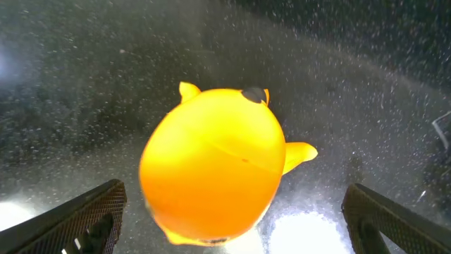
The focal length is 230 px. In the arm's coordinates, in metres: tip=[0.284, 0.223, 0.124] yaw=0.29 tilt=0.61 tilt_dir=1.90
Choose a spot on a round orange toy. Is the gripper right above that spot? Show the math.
Round orange toy: pixel (212, 169)
Spot straight below the gripper: (221, 212)
Gap right in the image ≈ -0.002 m
Gap up in the image ≈ 0.018 m
Image right, in the arm's axes = (cos(yaw), sin(yaw)) = (cos(0.29), sin(0.29)) = (0.958, 0.286)
Image up, in the arm's axes = (-sin(yaw), cos(yaw)) = (-0.286, 0.958)
Move = gap right × image right + gap up × image up = -0.002 × (0.958, 0.286) + 0.018 × (-0.286, 0.958) = (-0.007, 0.017) m
Goal = tip + move = (0.284, 0.223) + (-0.007, 0.017) = (0.277, 0.240) m
Distance to move = √((-0.007)² + 0.017²) = 0.018 m
Lined up (within 0.02 m)? 0.018 < 0.02, so yes
